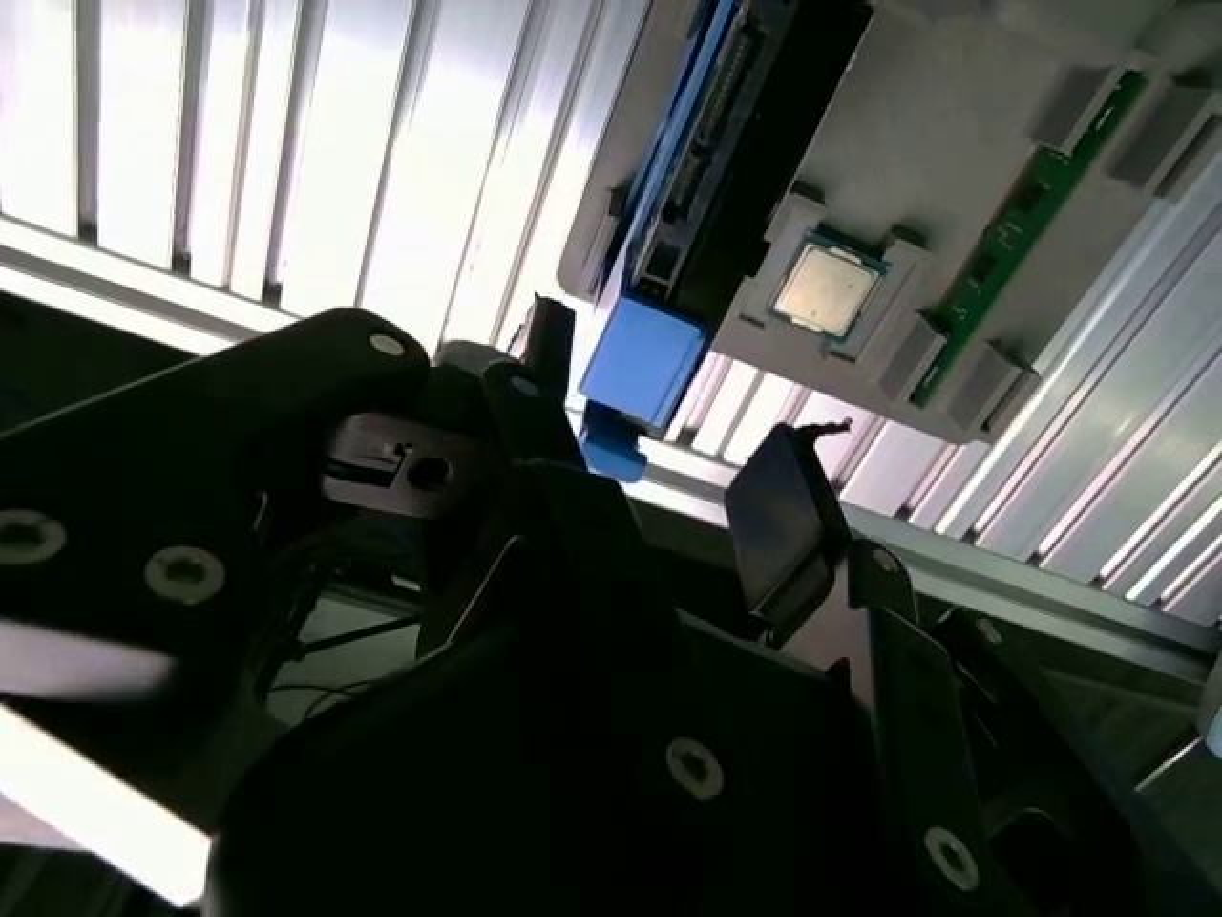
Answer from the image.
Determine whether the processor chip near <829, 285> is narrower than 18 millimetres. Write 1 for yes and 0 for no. 0
